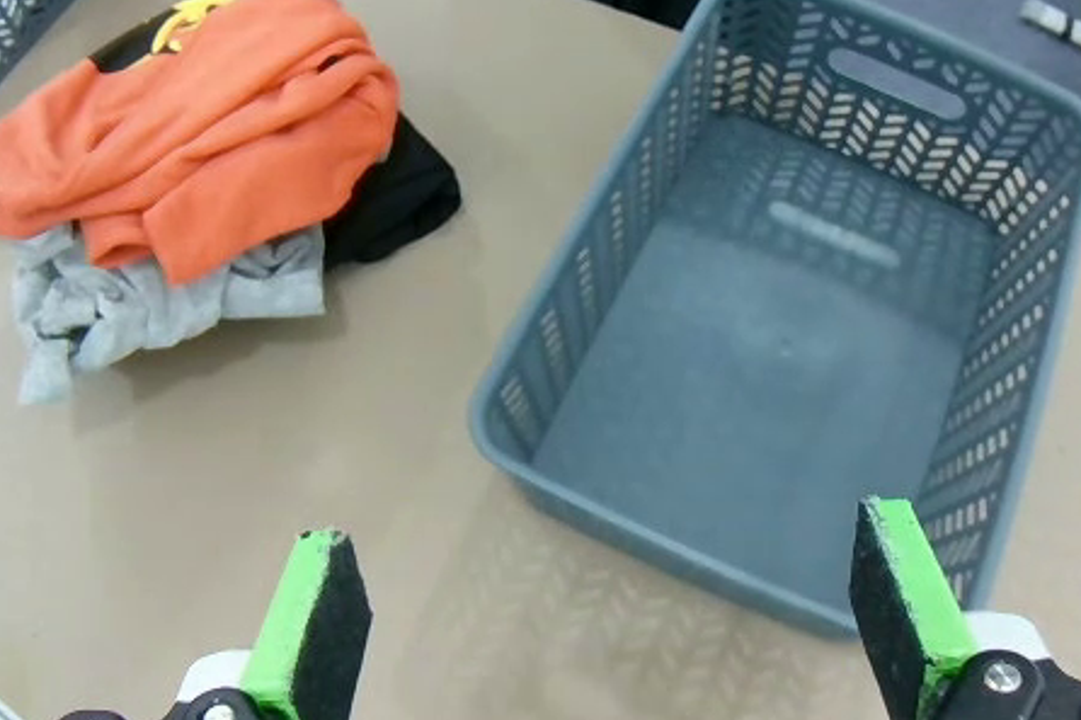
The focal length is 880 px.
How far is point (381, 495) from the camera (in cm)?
45.3
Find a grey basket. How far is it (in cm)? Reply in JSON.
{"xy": [796, 313], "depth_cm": 50.5}
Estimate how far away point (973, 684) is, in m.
0.09
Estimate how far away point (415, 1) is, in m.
0.59
